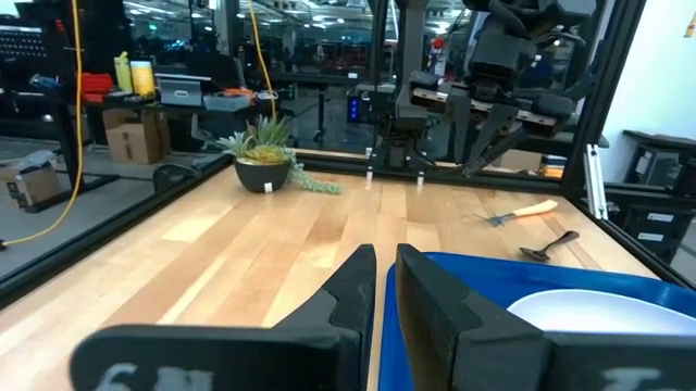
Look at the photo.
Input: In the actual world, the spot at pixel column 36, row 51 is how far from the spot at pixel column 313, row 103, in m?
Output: 2.19 m
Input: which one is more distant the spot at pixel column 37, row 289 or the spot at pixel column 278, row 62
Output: The spot at pixel column 278, row 62
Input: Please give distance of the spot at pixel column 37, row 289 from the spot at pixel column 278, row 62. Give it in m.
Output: 3.50 m
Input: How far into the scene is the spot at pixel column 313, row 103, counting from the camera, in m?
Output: 3.61 m
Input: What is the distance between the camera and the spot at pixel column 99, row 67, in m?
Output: 2.43 m
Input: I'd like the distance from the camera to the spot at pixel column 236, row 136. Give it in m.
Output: 0.65 m
